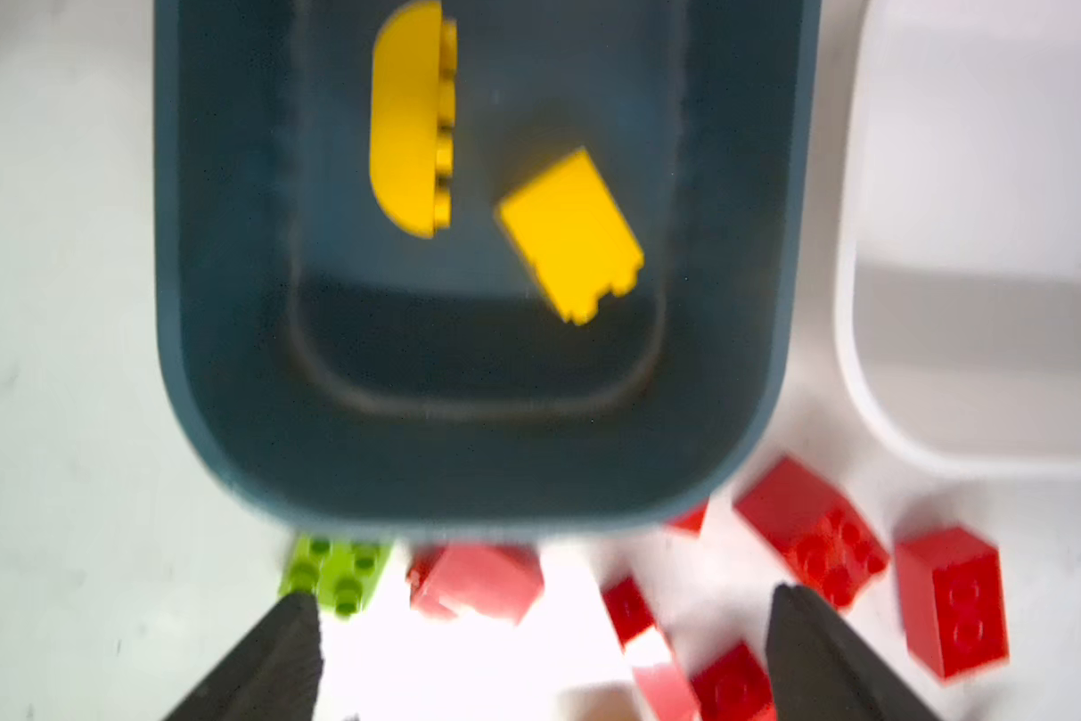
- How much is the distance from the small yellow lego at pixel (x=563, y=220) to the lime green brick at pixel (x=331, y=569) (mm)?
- Approximately 140 millimetres.
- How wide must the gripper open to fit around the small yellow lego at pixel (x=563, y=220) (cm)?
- Around 3.3 centimetres, I'd say.
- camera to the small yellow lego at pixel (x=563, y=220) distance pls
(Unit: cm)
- About 18.7 centimetres from the camera.
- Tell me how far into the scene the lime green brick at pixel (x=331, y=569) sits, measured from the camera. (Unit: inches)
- It's 8.3 inches away.
